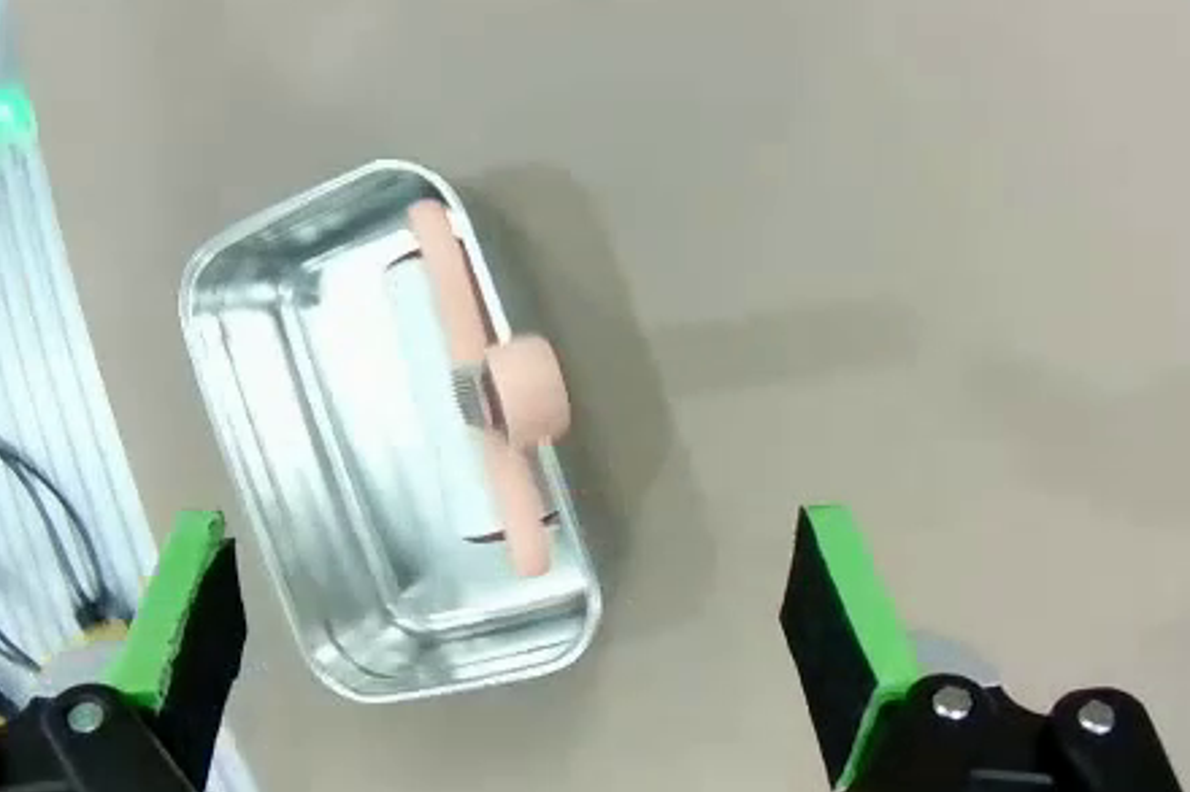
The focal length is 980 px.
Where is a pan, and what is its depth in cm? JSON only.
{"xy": [388, 431], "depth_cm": 40.0}
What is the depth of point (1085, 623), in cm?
30.0
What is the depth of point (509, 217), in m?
0.375
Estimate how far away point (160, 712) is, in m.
0.093
